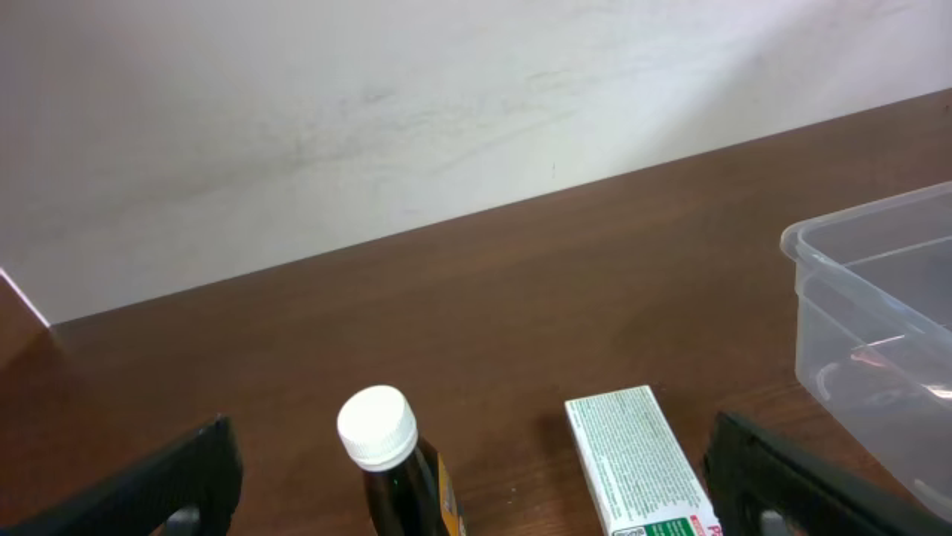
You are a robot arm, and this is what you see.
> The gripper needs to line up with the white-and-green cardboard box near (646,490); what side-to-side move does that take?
I'd say 8.3 centimeters to the right.
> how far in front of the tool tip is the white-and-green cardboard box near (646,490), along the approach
The white-and-green cardboard box near (646,490) is 9.1 centimeters ahead.
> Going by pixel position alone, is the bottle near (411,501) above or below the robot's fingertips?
In the picture, the bottle near (411,501) is below the robot's fingertips.
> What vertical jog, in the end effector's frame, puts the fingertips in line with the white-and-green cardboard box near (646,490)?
The gripper's vertical error to the white-and-green cardboard box near (646,490), expressed in its own frame, is 12.6 centimeters down.
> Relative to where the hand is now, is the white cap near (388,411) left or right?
That's left.
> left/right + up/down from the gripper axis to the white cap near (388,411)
The alignment correction needed for the white cap near (388,411) in gripper coordinates is 3.1 centimeters to the left and 5.0 centimeters down.
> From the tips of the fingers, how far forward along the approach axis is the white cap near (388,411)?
6.3 centimeters forward.
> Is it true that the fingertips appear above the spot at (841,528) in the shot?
Yes.
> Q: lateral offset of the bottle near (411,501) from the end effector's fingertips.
2.5 centimeters to the left, roughly.
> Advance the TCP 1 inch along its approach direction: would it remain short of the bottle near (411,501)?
Yes
